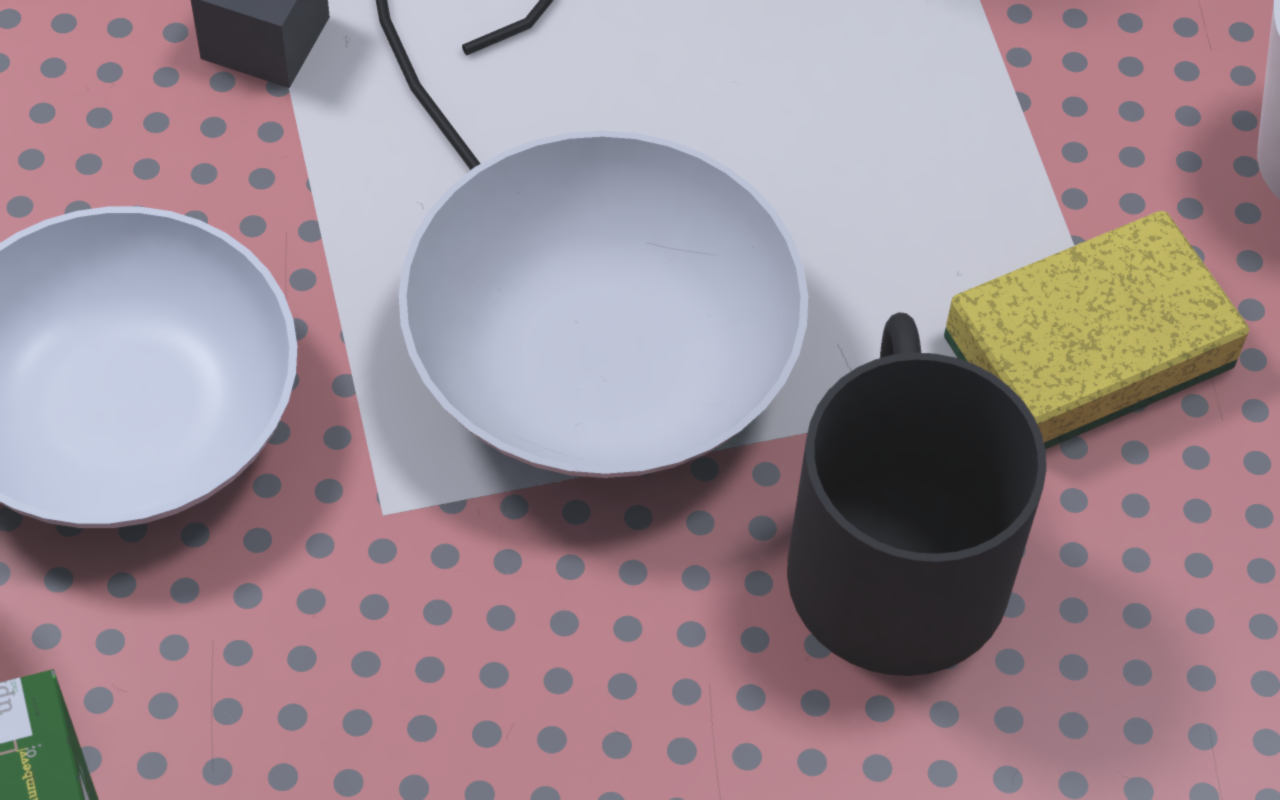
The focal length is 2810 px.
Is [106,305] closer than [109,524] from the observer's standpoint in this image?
No

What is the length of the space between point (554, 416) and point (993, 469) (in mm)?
172

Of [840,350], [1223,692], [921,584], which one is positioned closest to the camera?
[921,584]

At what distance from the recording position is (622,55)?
118.8 centimetres

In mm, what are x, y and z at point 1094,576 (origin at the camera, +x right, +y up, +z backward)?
(172, -67, -1066)

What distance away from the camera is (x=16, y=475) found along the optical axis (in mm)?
1063

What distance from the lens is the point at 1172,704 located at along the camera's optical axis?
103.9 cm

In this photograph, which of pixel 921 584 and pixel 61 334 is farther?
pixel 61 334

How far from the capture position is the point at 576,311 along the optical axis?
111.6cm

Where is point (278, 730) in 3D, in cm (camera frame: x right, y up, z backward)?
(-13.2, -12.0, -102.4)

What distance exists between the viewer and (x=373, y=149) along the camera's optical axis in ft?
3.804

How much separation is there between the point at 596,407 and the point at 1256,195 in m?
0.293

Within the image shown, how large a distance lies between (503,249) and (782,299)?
4.52 inches

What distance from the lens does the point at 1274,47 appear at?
3.598 feet

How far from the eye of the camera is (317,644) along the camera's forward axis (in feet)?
3.419

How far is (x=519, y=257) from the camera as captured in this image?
112.0 cm

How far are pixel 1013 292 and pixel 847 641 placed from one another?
162 mm
